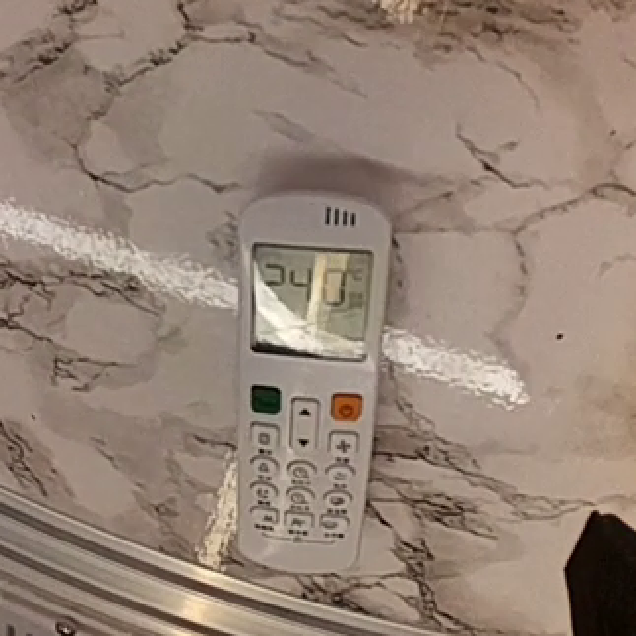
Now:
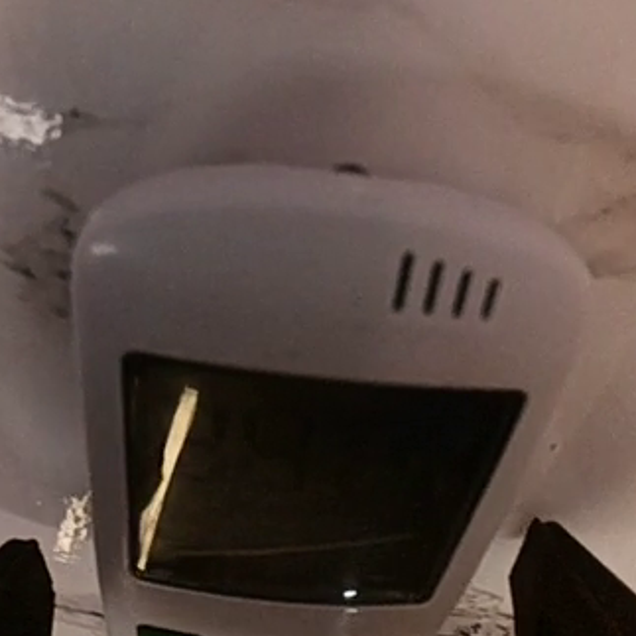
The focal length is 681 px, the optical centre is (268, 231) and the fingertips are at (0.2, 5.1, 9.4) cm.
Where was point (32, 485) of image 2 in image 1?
[206, 348]
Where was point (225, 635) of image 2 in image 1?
[287, 385]
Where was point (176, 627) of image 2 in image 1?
[267, 383]
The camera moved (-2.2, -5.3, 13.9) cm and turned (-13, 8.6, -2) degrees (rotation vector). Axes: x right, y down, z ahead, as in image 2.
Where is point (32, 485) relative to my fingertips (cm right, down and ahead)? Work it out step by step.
Same point in image 1: (206, 348)
Lens distortion: large, but it mostly cancels out here
With the camera's turn undone = (206, 348) rotated by (13, -8.6, 2) degrees = (100, 189)
Parallax in y = 189 - 485 = -296 px
Pixels from centre = 189 - 231 = -42 px
Depth = (focal length × move down - pixels from centre × move ahead) / parallax = (681 × (-5.3) - (-42) × 13.9) / (-296) = (-3609.3 - (-583.8)) / (-296) = -3025.5 / (-296) = 10.2 cm
Right of the camera ≈ -3.9 cm
Down from the camera ≈ 4.2 cm
Offset = (right, down, depth) - fingertips = (-3.9, 4.2, 10.2) - (0.2, 5.1, 9.4) = (-4.1, -0.9, 0.8) cm
Would closing now pinch that exact spot? maybe
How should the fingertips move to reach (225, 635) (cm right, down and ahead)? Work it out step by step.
Same point in image 1: (287, 385)
Lens distortion: too large to triangulate
Estimated depth ≈ 7.7 cm
Right of the camera ≈ -0.6 cm
Down from the camera ≈ 5.2 cm
Offset = (right, down, depth) - fingertips = (-0.6, 5.2, 7.7) - (0.2, 5.1, 9.4) = (-0.8, 0.1, -1.7) cm
Would closing now pinch that exact spot? yes
